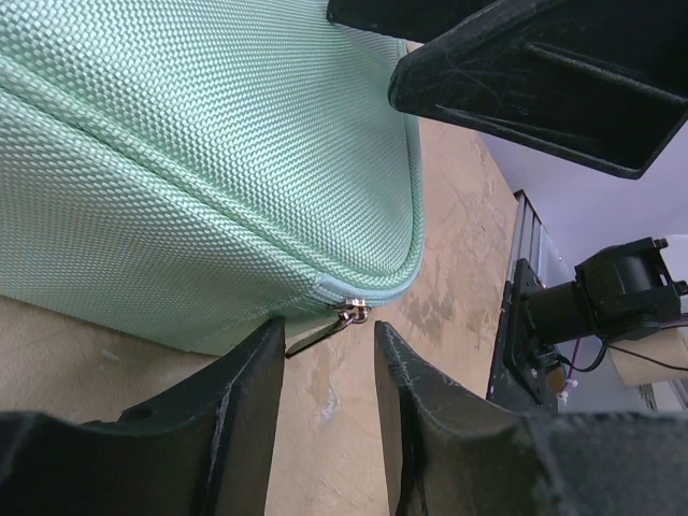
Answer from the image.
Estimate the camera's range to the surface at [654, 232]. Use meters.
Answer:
0.677
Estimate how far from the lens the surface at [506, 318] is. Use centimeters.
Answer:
46.1
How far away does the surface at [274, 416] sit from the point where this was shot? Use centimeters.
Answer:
12.8
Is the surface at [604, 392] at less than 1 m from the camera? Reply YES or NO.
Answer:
YES
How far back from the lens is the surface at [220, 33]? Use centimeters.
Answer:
11.4
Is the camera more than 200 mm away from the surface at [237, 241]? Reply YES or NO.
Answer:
NO
